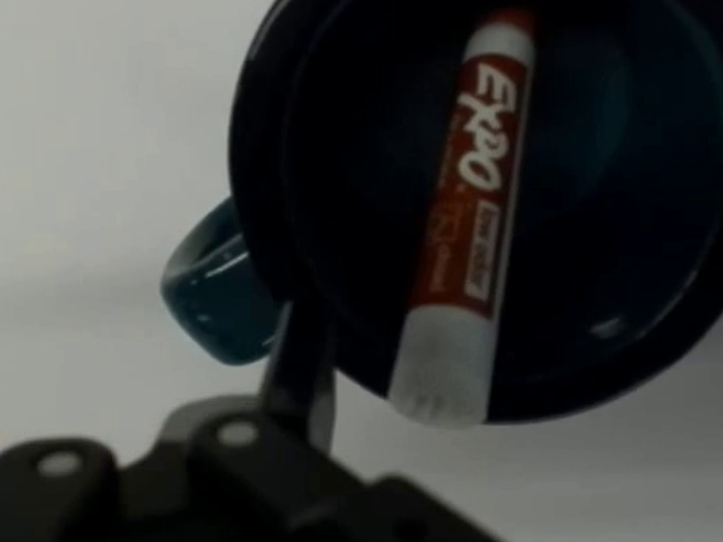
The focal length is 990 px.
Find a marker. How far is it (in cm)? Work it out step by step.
Position in the image: (473, 189)
Endpoints: (430, 210), (510, 222)
Apparent size = sqrt((510 - 430)^2 + (222 - 210)^2) = 81 px
Physical size: about 1.6 cm
Distance from the camera = focal length * physical size / apparent size = 990 * 1.6 / 81 = 19.6 cm
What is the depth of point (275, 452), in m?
0.112
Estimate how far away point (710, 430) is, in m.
0.304
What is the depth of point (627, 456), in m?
0.306
